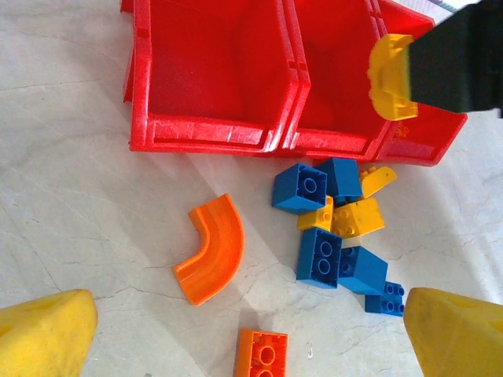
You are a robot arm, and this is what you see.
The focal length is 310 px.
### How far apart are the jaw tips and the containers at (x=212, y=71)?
0.257 metres

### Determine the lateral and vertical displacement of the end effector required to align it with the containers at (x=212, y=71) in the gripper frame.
0.034 metres to the left; 0.044 metres up

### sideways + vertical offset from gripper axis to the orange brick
0.011 metres to the right; 0.141 metres down

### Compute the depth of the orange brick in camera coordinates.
0.229 metres

